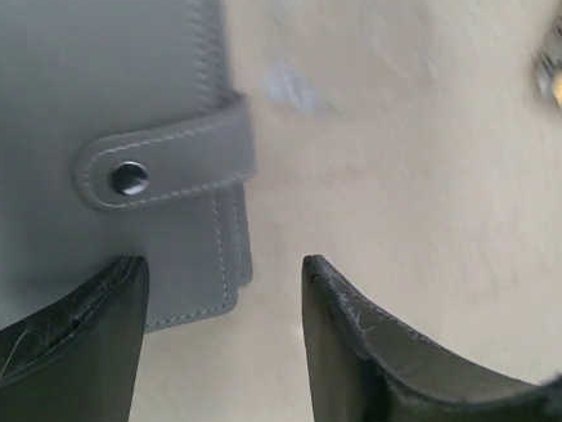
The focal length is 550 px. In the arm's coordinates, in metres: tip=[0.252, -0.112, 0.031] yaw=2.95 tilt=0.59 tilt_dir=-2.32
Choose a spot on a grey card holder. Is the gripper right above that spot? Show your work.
Grey card holder: at (45, 119)
Spot straight below the gripper: (211, 251)
Offset right in the image ≈ -0.041 m
Offset up in the image ≈ 0.041 m
Image right, in the arm's axes = (cos(yaw), sin(yaw)) = (cos(2.95), sin(2.95)) = (-0.982, 0.190)
Image up, in the arm's axes = (-sin(yaw), cos(yaw)) = (-0.190, -0.982)
Move = offset right · image right + offset up · image up = -0.041 · (-0.982, 0.190) + 0.041 · (-0.190, -0.982) = (0.032, -0.048) m
Goal = tip + move = (0.252, -0.112) + (0.032, -0.048) = (0.284, -0.160) m
Length of the move = √(0.032² + (-0.048)²) = 0.058 m
Lined up (within 0.02 m)? 0.058 ≥ 0.02, so no
